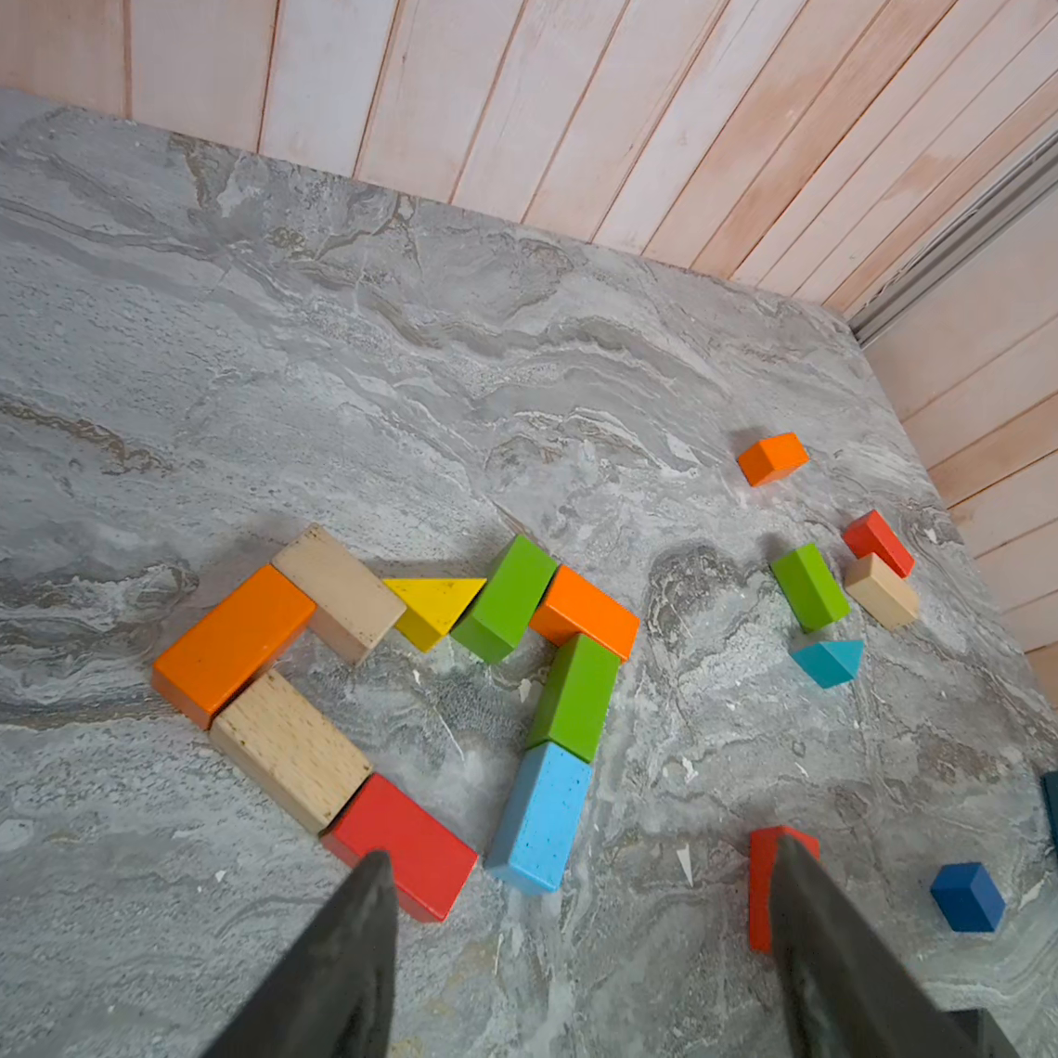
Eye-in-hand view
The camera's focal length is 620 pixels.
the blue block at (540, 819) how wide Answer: 3.6 centimetres
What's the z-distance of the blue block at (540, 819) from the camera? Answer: 29.2 centimetres
